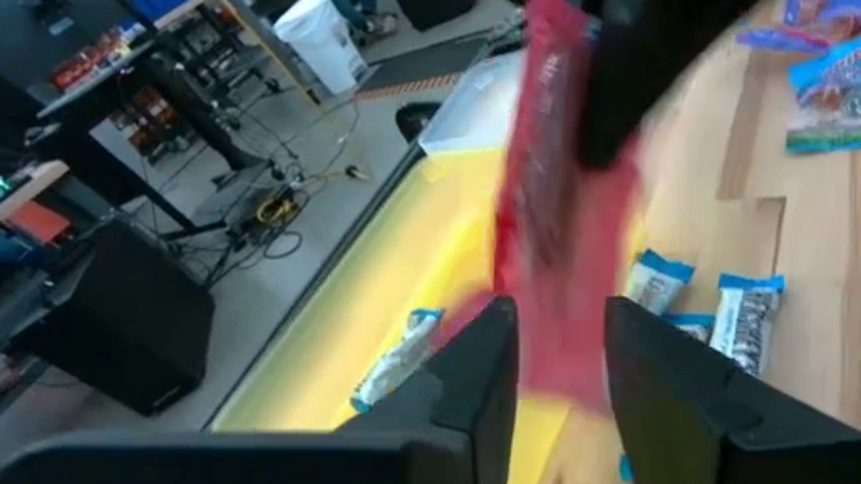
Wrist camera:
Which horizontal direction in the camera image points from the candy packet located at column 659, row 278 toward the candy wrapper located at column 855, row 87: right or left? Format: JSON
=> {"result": "right"}
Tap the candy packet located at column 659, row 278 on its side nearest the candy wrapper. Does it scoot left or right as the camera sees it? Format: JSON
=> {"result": "left"}
